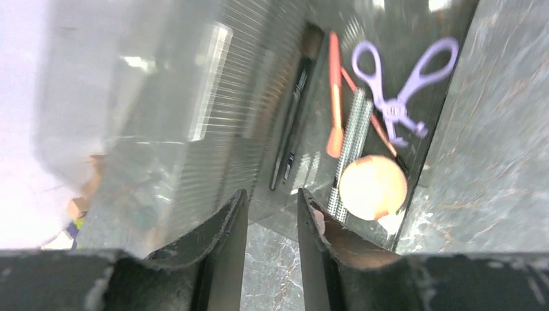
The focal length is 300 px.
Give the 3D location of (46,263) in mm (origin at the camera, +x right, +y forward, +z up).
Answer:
(-26, 33, -12)

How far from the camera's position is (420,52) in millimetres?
257

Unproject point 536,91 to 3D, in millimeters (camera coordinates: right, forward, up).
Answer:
(196, 221, 48)

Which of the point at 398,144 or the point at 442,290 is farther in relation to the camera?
the point at 398,144

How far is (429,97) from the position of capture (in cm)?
25.5

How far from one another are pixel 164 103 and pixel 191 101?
27.9cm

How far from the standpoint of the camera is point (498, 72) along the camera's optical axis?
0.231m

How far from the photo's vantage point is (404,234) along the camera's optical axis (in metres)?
0.272

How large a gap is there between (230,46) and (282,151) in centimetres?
15.4

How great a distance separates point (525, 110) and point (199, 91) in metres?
0.240

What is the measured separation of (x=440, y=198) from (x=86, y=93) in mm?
466

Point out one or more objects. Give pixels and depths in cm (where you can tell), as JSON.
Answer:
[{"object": "clear tray", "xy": [414, 151]}, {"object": "silver ridged stick", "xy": [358, 144], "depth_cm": 27.3}]

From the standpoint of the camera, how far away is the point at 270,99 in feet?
0.805

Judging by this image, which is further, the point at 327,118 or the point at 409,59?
the point at 327,118

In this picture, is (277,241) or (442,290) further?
(277,241)

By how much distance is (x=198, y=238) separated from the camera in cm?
8.6

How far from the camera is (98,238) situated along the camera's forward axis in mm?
538

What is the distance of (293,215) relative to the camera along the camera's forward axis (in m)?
0.330
